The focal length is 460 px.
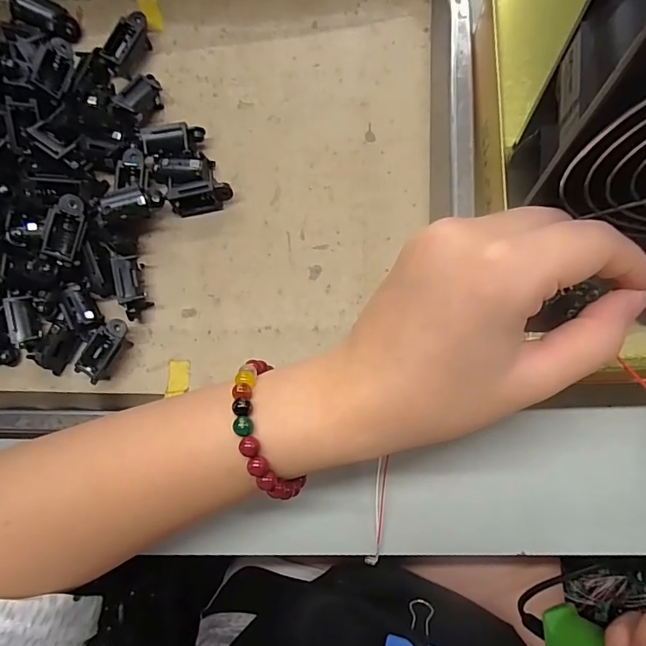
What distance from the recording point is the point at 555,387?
0.544 feet

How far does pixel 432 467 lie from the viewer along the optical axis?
0.235 metres

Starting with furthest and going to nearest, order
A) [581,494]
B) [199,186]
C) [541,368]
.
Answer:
[199,186]
[581,494]
[541,368]

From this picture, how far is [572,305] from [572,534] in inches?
5.05

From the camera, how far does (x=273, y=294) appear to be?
26.2cm

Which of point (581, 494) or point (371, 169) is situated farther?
point (371, 169)

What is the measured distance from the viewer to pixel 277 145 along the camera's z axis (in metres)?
0.281

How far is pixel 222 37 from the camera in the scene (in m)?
0.300

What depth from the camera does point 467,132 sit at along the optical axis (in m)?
0.251

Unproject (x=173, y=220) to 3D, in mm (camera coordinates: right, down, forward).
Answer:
(-86, -57, 278)

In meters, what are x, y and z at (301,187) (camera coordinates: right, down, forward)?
(-0.012, -0.074, 0.273)

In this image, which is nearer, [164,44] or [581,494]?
[581,494]

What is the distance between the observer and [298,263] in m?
0.264

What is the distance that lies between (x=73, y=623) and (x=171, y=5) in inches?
13.30

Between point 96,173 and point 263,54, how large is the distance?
121mm

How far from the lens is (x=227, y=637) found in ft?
1.242

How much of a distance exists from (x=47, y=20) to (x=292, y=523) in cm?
32.4

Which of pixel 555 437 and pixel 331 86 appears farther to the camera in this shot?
pixel 331 86

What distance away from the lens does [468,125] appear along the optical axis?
251mm

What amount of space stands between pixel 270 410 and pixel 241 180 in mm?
153

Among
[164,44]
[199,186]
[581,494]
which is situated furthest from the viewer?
[164,44]

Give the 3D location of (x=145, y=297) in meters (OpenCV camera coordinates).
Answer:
(-0.100, -0.012, 0.266)

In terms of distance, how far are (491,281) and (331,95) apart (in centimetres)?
18.8
